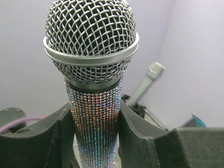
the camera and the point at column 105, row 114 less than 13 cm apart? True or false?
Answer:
true
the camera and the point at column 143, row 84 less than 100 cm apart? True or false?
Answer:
true
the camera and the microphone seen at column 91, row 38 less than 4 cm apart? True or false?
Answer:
false
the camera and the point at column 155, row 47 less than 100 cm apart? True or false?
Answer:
true
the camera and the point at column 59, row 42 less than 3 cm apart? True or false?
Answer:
false
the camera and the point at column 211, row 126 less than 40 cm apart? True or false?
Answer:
false
